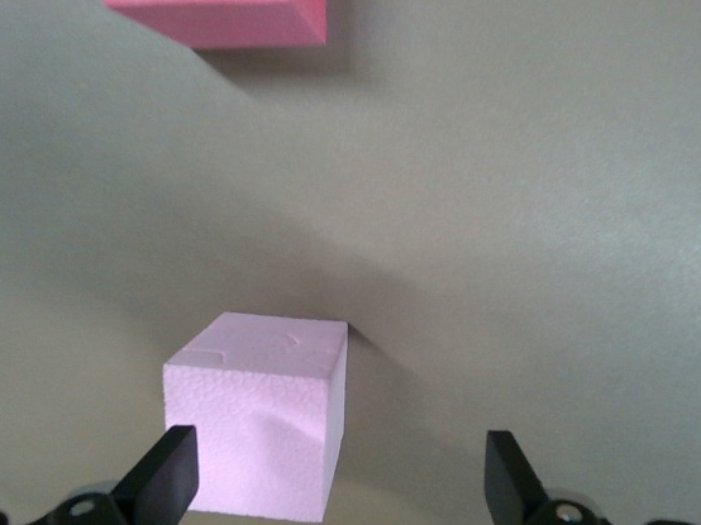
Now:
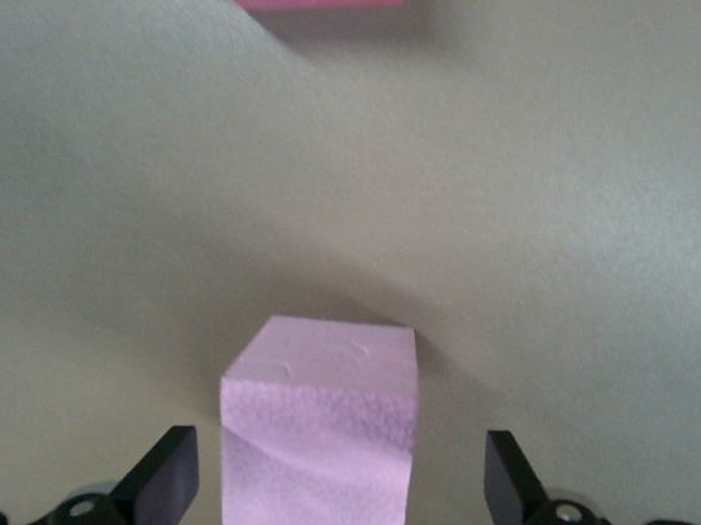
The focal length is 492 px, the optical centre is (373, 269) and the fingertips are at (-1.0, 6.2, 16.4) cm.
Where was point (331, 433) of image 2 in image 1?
[256, 409]
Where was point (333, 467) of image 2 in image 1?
[258, 438]
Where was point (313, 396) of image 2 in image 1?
[240, 378]
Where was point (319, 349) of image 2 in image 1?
[256, 340]
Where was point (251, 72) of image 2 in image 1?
[198, 102]
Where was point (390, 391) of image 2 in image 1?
[305, 374]
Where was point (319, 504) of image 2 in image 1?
[248, 471]
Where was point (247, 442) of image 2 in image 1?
[186, 417]
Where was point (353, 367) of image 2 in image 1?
[281, 355]
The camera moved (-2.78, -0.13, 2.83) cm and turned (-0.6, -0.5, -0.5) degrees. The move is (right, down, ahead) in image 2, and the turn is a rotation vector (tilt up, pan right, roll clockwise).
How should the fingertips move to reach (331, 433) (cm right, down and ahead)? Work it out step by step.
Same point in image 1: (256, 409)
Lens distortion: small
With the camera's turn undone = (256, 409) rotated by (0.6, 0.5, 0.5) degrees = (260, 402)
Parallax in x = 260 - 331 = -71 px
Pixels from centre = 260 - 373 = -113 px
Depth = (focal length * move right - pixels from centre * move ahead) / parallax = (492 * (-2.78) - (-113) * 2.83) / (-71) = (-1367.76 - (-319.79)) / (-71) = -1047.97 / (-71) = 14.8 cm
Right of the camera = (x - centre x) * depth / focal length = (331 - 373) * 14.8 / 492 = -1.3 cm
Down from the camera = (y - centre y) * depth / focal length = (433 - 269) * 14.8 / 492 = 4.9 cm
From the fingertips = (right, down, depth) - fingertips = (-1.3, 4.9, 14.8) - (-1.0, 6.2, 16.4) = (-0.3, -1.3, -1.6) cm
Between the fingers? maybe
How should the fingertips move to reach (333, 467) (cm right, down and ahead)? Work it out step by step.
Same point in image 1: (258, 438)
Lens distortion: small
With the camera's turn undone = (258, 438) rotated by (0.6, 0.5, 0.5) degrees = (261, 431)
Parallax in x = 261 - 333 = -72 px
Pixels from centre = 261 - 373 = -112 px
Depth = (focal length * move right - pixels from centre * move ahead) / parallax = (492 * (-2.78) - (-112) * 2.83) / (-72) = (-1367.76 - (-316.96)) / (-72) = -1050.8 / (-72) = 14.6 cm
Right of the camera = (x - centre x) * depth / focal length = (333 - 373) * 14.6 / 492 = -1.2 cm
Down from the camera = (y - centre y) * depth / focal length = (467 - 269) * 14.6 / 492 = 5.9 cm
From the fingertips = (right, down, depth) - fingertips = (-1.2, 5.9, 14.6) - (-1.0, 6.2, 16.4) = (-0.2, -0.3, -1.8) cm
Between the fingers? yes
